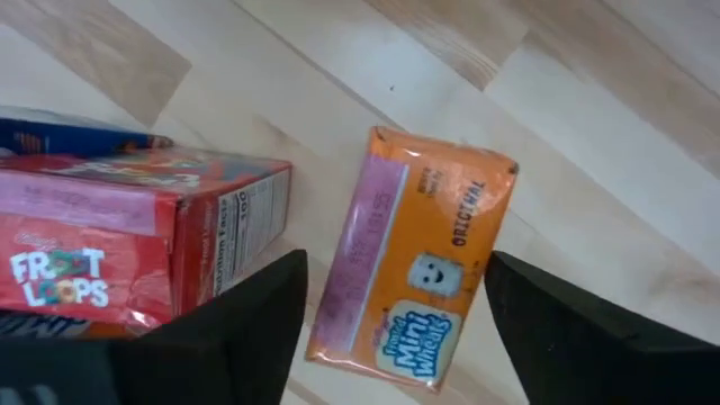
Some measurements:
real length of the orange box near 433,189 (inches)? 2.6 in
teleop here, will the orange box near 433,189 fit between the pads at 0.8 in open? no
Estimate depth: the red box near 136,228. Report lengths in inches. 3.9 in
